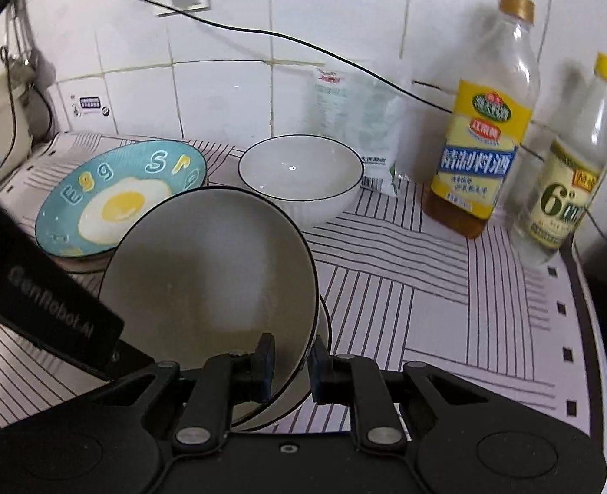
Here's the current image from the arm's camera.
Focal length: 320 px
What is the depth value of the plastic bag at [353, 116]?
approximately 31.6 centimeters
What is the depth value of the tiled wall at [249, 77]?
approximately 36.7 centimeters
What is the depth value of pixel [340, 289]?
approximately 27.0 centimeters
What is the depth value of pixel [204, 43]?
approximately 34.4 centimeters
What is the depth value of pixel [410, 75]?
approximately 28.7 centimeters
